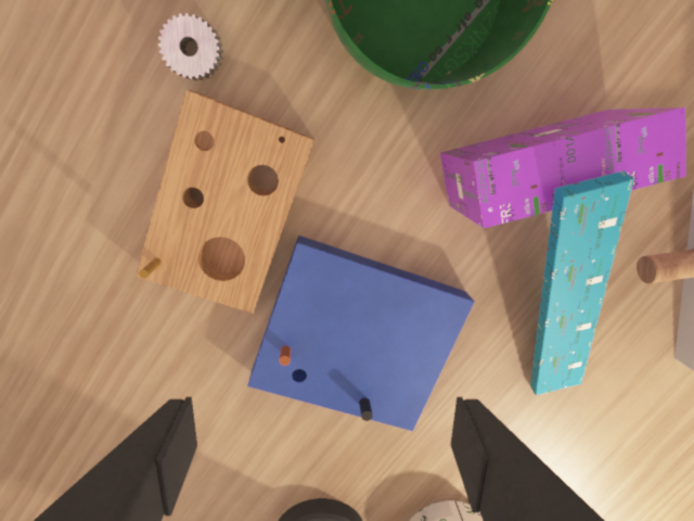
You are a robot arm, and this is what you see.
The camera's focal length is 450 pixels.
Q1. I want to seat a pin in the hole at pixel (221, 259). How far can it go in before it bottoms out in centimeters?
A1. Approx. 1.7 cm.

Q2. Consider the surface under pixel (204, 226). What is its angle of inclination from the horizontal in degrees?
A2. Approx. 0 degrees.

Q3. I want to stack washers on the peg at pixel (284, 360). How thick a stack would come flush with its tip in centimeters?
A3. Approx. 1.6 cm.

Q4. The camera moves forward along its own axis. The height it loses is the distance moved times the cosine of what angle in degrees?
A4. Approx. 18 degrees.

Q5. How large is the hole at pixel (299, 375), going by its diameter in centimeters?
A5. Approx. 1.2 cm.

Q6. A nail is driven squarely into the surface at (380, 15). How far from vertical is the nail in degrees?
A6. Approx. 0 degrees.

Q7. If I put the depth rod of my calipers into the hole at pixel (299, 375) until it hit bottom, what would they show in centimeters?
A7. Approx. 1.3 cm.

